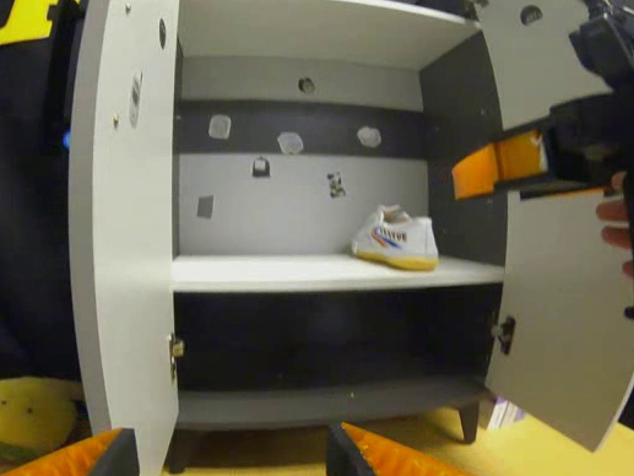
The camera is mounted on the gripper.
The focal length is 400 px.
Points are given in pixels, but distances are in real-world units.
<question>What's the as-the-crow-flies distance from the spot at pixel column 263, row 420 to the spot at pixel column 404, row 345?</question>
<answer>37.4 cm</answer>
<question>Which is farther from the spot the photo was taken from, the spot at pixel column 43, row 434 or the spot at pixel column 404, row 345?</question>
<answer>the spot at pixel column 404, row 345</answer>
<question>how far the spot at pixel column 43, row 434 from the spot at pixel column 297, row 271</question>
<answer>50.0 cm</answer>
<question>For the log: distance between the spot at pixel column 540, row 86 and the spot at pixel column 336, row 43?</question>
<answer>38.1 cm</answer>
